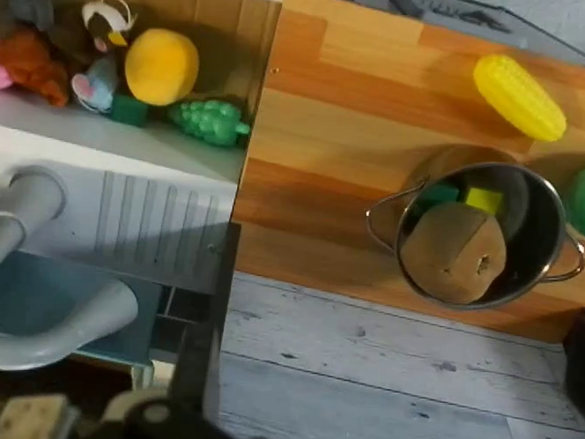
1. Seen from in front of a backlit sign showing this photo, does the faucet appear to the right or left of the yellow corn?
Left.
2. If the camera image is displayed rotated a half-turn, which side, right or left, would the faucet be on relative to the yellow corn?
Right.
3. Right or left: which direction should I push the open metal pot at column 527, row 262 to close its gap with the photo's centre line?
Left.
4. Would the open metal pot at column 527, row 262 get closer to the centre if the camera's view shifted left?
No.
